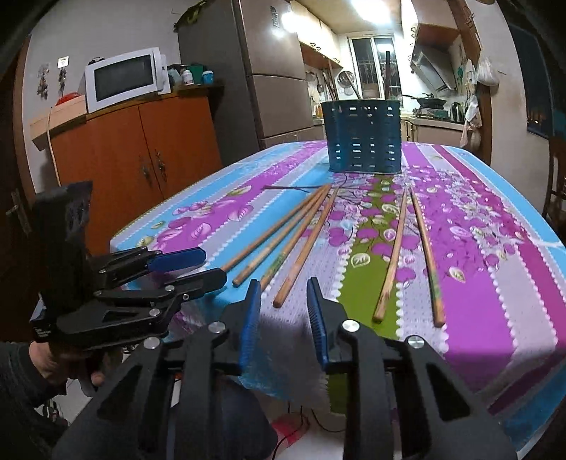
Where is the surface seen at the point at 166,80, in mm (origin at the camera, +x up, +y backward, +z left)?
(739, -735, 566)

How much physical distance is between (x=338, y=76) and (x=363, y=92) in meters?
0.491

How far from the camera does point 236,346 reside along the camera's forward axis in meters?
0.069

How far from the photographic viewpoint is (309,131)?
1.337 m

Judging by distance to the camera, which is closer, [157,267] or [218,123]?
[157,267]

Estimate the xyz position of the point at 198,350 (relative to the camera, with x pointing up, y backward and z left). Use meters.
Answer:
(-0.040, -0.063, 0.029)

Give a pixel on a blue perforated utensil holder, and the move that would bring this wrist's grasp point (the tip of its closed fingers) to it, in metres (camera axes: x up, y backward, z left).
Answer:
[364, 136], offset (0.210, -0.210, -0.142)

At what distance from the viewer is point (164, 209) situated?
0.405m

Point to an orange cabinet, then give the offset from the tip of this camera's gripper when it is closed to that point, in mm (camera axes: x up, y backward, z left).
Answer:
(134, 149), offset (385, -555, 614)

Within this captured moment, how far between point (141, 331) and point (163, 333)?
0.014m

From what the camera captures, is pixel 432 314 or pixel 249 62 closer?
pixel 432 314

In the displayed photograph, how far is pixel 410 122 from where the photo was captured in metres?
1.811

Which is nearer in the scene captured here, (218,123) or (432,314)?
(432,314)

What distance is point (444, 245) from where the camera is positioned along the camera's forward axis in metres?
0.170

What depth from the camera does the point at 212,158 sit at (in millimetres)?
1069

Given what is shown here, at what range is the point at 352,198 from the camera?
0.291 m

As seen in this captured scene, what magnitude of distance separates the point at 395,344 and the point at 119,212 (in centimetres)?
93.5

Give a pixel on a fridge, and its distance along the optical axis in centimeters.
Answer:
(272, 74), 93.7 centimeters

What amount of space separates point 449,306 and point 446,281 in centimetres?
2.7

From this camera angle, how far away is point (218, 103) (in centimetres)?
103.7

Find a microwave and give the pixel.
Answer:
[125, 80]
